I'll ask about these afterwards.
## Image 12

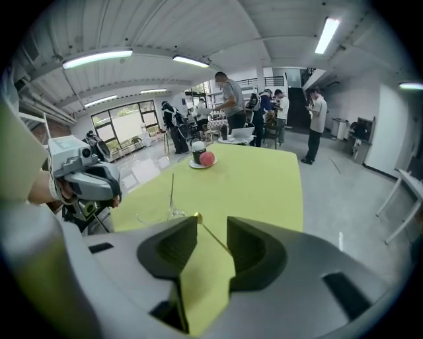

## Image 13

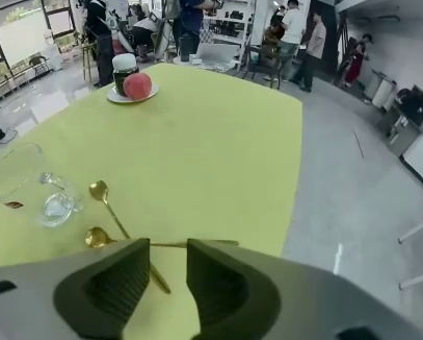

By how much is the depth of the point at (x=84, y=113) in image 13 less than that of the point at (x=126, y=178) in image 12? 1.64 m
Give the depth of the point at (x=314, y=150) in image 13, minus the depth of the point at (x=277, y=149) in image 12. -0.61 m
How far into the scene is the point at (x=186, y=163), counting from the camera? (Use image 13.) 0.25 m
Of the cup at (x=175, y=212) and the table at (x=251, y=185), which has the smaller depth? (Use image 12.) the cup
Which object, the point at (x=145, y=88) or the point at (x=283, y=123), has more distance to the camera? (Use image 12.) the point at (x=145, y=88)
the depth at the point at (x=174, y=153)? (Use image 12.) 2.68 m
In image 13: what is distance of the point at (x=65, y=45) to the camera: 1.97 m
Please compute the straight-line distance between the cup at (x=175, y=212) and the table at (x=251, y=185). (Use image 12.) 0.26 m
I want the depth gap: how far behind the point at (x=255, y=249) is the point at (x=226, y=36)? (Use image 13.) 2.19 m
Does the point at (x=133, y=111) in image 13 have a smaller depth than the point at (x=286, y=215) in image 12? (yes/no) no
